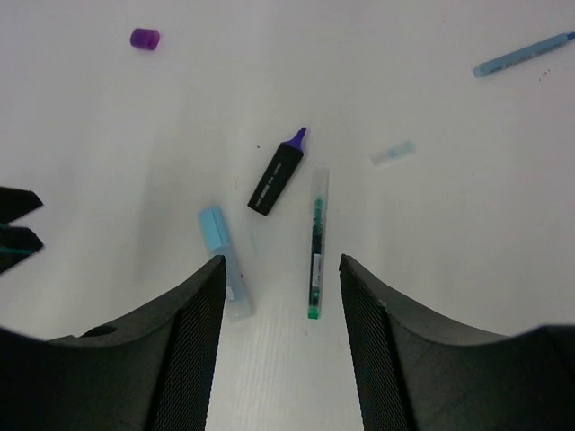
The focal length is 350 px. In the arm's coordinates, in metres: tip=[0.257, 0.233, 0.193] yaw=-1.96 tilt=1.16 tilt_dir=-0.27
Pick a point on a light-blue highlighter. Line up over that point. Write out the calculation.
Light-blue highlighter: at (524, 54)
Going straight down, the gripper lands at: (332, 293)
Gap right in the picture ~ 0.193 m
Gap up in the picture ~ 0.218 m
Picture right, in the arm's axes = (cos(yaw), sin(yaw)) = (cos(-1.96), sin(-1.96)) = (-0.379, -0.925)
Picture up, in the arm's axes = (-sin(yaw), cos(yaw)) = (0.925, -0.379)
Move = gap right * picture right + gap up * picture up = 0.193 * (-0.379, -0.925) + 0.218 * (0.925, -0.379) = (0.129, -0.261) m
New position = tip + move = (0.257, 0.233) + (0.129, -0.261) = (0.386, -0.028) m
Length of the move = sqrt(0.129**2 + (-0.261)**2) = 0.291 m
Lined up already (within 0.02 m)? 0.291 >= 0.02, so no
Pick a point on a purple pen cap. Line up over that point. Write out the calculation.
Purple pen cap: at (145, 39)
Going straight down, the gripper lands at: (332, 293)
Gap right in the picture ~ -0.222 m
Gap up in the picture ~ 0.317 m
Picture right, in the arm's axes = (cos(yaw), sin(yaw)) = (cos(-1.96), sin(-1.96)) = (-0.379, -0.925)
Picture up, in the arm's axes = (-sin(yaw), cos(yaw)) = (0.925, -0.379)
Move = gap right * picture right + gap up * picture up = -0.222 * (-0.379, -0.925) + 0.317 * (0.925, -0.379) = (0.377, 0.085) m
New position = tip + move = (0.257, 0.233) + (0.377, 0.085) = (0.634, 0.318) m
Length of the move = sqrt(0.377**2 + 0.085**2) = 0.386 m
Lined up already (within 0.02 m)? 0.386 >= 0.02, so no
